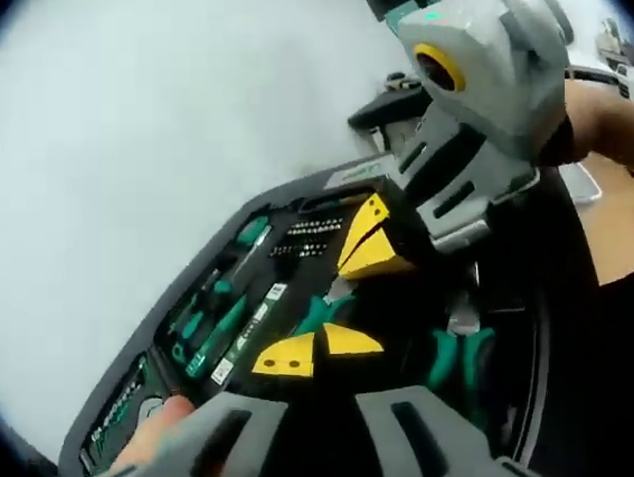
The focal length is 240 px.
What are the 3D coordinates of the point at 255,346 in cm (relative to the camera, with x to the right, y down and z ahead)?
(-4.5, 8.0, 15.8)

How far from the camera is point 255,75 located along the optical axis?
67.0cm

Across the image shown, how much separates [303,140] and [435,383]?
903 millimetres

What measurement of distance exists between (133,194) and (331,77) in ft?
3.35

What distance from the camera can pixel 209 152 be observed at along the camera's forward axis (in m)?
0.59

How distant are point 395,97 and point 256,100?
677 mm

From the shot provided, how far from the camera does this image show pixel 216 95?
0.58 meters

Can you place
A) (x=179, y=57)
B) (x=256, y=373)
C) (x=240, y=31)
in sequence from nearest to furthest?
(x=256, y=373) < (x=179, y=57) < (x=240, y=31)

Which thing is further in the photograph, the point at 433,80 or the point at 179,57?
the point at 179,57

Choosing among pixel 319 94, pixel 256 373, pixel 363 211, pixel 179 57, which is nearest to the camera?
pixel 256 373

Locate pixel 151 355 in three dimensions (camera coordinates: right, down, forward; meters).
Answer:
(-0.199, 0.143, 0.208)

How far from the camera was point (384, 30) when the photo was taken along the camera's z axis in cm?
149.9

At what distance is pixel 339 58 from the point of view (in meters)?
1.02

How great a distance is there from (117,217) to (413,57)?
60.0 centimetres

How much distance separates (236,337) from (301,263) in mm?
88

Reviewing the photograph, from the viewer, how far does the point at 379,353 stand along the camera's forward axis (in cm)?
8.1

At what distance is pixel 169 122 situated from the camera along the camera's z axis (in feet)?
1.59

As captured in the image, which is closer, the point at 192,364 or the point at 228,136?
the point at 192,364

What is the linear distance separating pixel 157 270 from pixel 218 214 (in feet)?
0.76

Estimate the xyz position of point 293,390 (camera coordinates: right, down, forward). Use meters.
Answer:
(-0.008, 0.049, 0.065)

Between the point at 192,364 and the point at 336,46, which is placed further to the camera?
the point at 336,46

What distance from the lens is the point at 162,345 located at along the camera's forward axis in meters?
0.22

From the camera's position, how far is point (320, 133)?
930 millimetres
